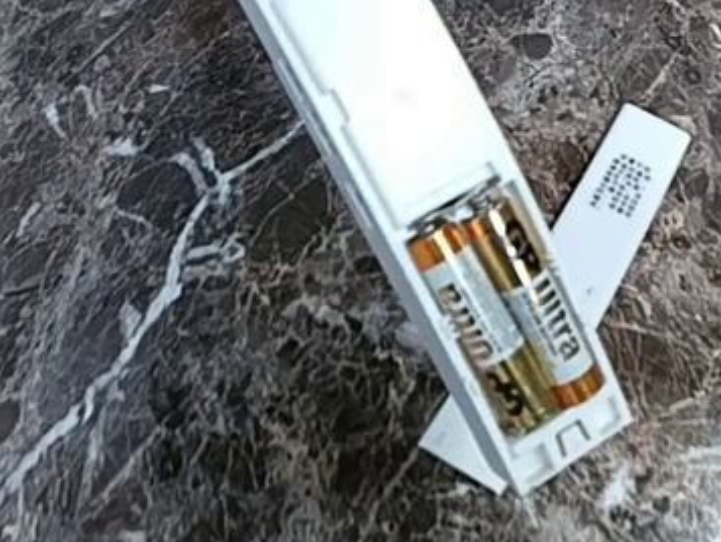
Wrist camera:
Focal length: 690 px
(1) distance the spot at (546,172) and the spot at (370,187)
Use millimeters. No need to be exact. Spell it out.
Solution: One hundred thirty-five millimetres
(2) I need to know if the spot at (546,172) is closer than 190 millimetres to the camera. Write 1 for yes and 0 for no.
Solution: 0
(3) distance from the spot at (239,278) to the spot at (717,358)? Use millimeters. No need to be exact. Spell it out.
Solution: One hundred sixty-two millimetres
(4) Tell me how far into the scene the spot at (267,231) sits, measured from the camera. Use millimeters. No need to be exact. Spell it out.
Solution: Two hundred thirty-nine millimetres
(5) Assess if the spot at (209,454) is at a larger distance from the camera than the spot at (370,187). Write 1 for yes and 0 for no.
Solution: 1
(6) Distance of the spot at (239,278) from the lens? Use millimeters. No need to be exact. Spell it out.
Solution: Two hundred thirty-two millimetres
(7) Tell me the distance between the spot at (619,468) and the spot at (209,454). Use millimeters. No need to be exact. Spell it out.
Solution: One hundred twenty-six millimetres
